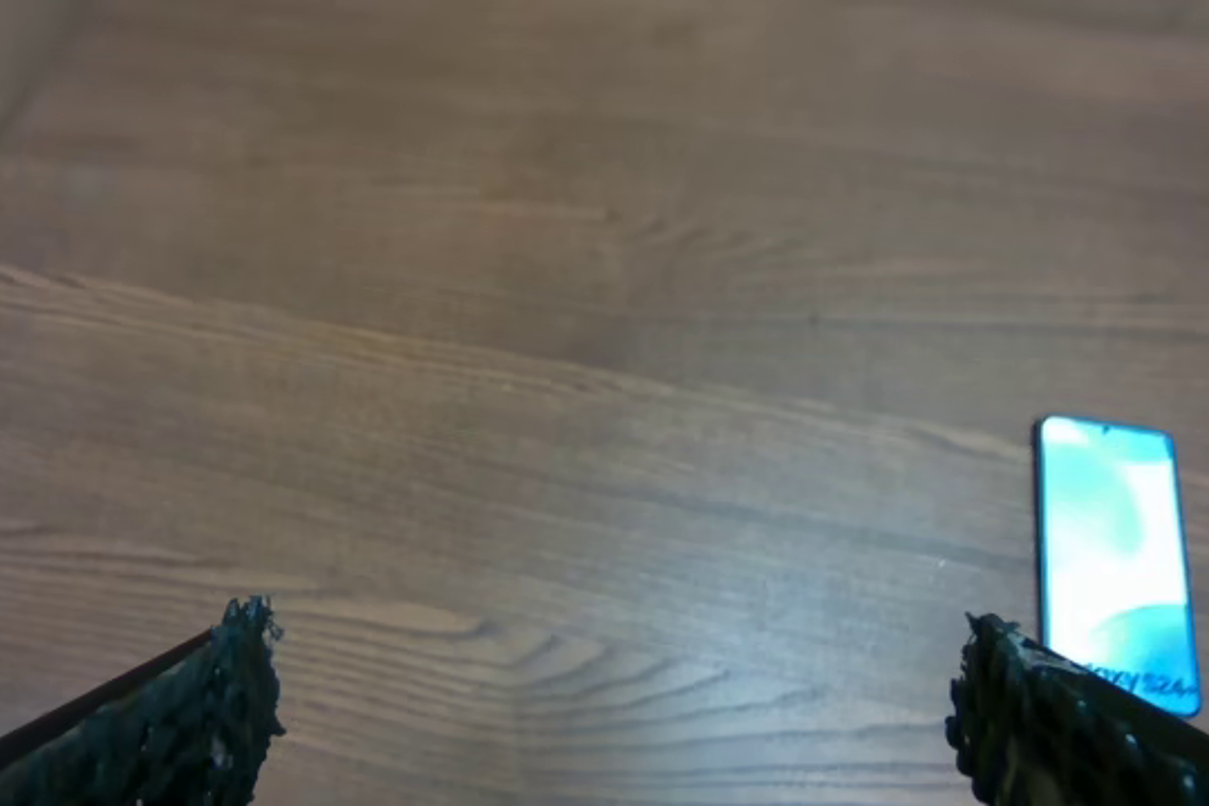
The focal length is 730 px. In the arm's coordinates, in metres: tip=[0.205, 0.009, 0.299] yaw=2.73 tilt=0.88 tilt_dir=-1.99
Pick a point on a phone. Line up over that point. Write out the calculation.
Phone: at (1118, 616)
Where the gripper would land: (618, 712)
Error right in the image ≈ 0.268 m
Error up in the image ≈ 0.047 m
Image right, in the arm's axes = (cos(yaw), sin(yaw)) = (cos(2.73), sin(2.73)) = (-0.916, 0.400)
Image up, in the arm's axes = (-sin(yaw), cos(yaw)) = (-0.400, -0.916)
Move = error right × image right + error up × image up = 0.268 × (-0.916, 0.400) + 0.047 × (-0.400, -0.916) = (-0.264, 0.064) m
Goal = tip + move = (0.205, 0.009) + (-0.264, 0.064) = (-0.059, 0.073) m
Length of the move = √((-0.264)² + 0.064²) = 0.272 m
Lined up already (within 0.02 m)? 0.272 ≥ 0.02, so no
